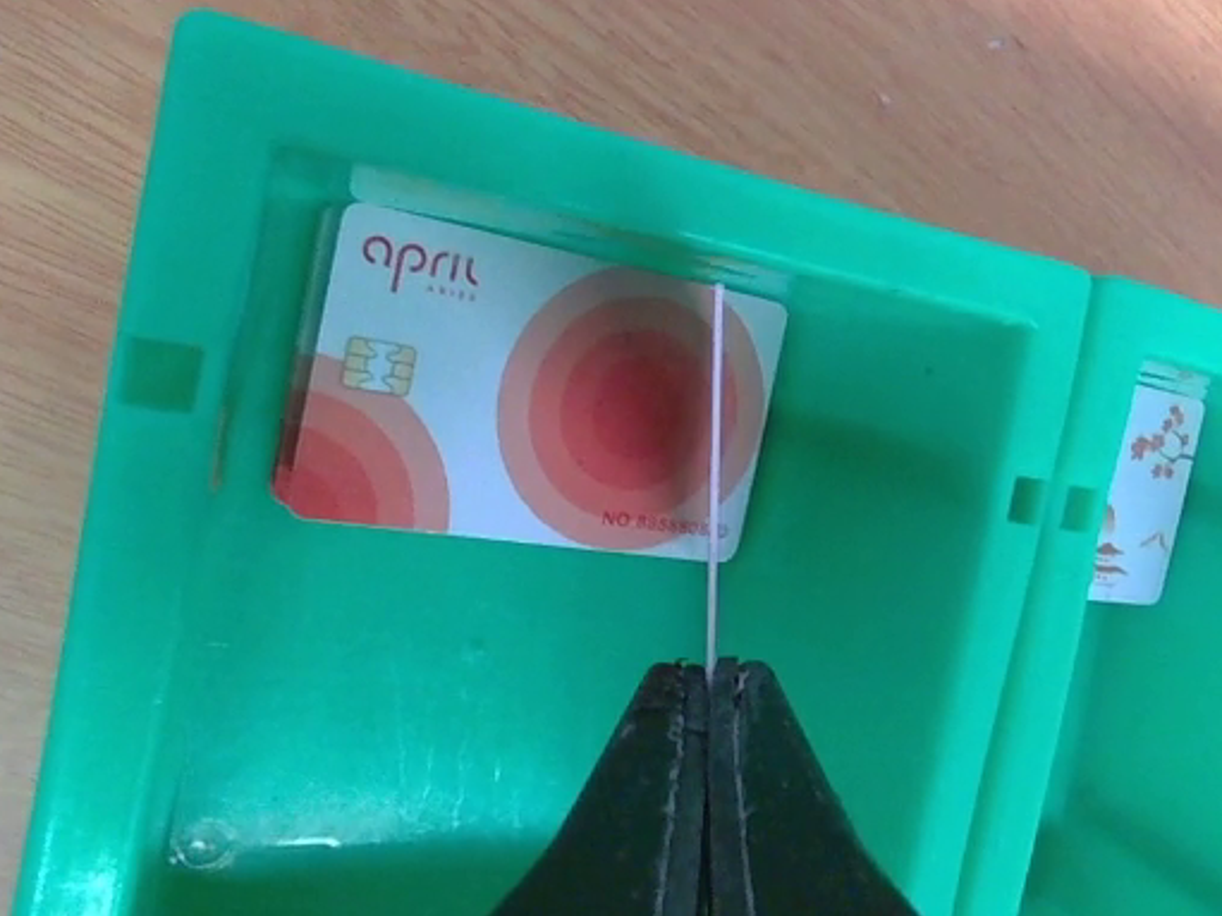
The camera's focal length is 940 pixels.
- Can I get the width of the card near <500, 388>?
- 7.4cm
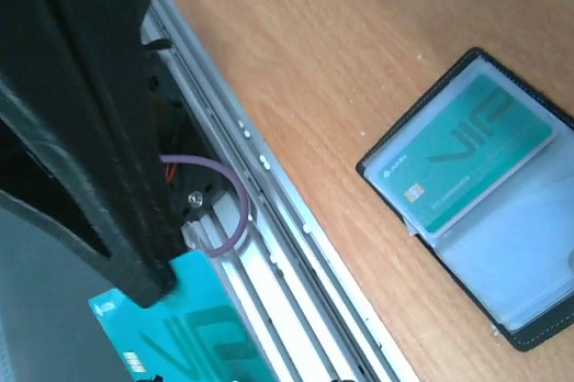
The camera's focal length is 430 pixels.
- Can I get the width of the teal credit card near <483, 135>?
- 5.6cm
